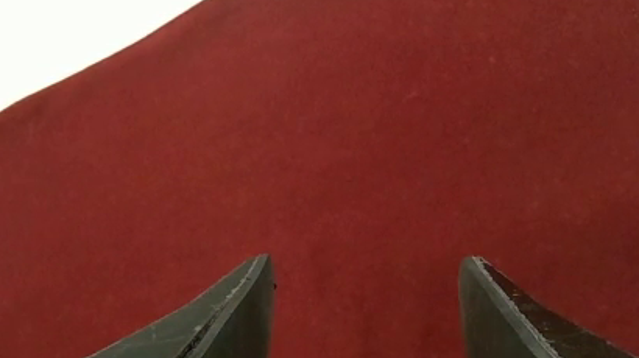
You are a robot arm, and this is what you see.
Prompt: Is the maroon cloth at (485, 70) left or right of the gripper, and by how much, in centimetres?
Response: 4.6cm right

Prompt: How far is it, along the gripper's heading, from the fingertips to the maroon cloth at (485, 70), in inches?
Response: 4.3in

